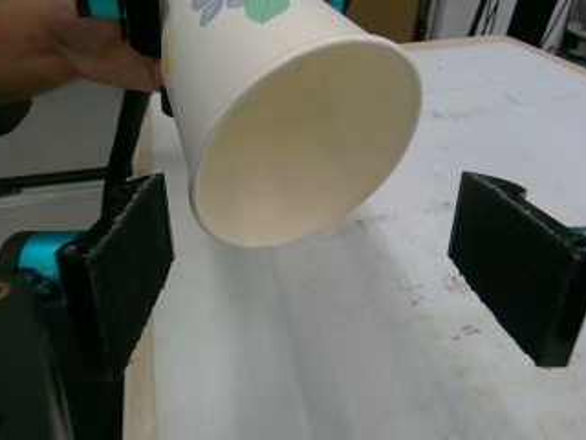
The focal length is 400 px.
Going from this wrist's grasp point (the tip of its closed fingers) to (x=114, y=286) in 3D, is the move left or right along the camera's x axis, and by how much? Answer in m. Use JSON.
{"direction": "left", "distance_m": 0.039}

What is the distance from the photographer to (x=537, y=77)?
47.9 centimetres

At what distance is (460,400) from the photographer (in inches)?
7.25

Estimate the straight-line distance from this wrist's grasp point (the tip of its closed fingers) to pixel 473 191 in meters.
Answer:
0.04

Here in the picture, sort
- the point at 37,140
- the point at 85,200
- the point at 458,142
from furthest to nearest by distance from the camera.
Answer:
the point at 37,140, the point at 85,200, the point at 458,142

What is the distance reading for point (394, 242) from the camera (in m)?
0.26

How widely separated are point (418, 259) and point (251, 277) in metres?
0.10

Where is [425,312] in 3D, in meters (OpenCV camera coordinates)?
(0.073, 0.051, 0.221)

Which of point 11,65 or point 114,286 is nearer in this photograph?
point 114,286

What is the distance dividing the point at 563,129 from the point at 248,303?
0.35 m

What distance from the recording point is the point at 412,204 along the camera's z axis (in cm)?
29.4

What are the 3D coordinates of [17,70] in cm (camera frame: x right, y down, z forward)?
(-19.4, -10.5, 27.1)

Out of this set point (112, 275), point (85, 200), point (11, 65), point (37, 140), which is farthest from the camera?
point (37, 140)

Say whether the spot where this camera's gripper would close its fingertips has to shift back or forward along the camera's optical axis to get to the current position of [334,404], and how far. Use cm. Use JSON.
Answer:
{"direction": "forward", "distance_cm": 7.0}

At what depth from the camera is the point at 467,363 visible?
0.649 ft

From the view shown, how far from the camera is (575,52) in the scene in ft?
8.04

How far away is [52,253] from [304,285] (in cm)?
16.9

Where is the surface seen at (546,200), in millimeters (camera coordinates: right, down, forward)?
(187, -14, 298)

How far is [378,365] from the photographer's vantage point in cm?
19.7

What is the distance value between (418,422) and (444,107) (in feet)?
1.09

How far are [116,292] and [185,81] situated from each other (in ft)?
0.19

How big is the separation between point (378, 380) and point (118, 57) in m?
0.24

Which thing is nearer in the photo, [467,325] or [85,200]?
[467,325]

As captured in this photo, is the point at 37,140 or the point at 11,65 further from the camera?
the point at 37,140

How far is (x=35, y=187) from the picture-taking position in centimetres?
135.2

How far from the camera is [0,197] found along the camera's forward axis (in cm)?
131.9

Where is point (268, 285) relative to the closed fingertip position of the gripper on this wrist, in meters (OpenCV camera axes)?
(-0.020, 0.032, 0.123)
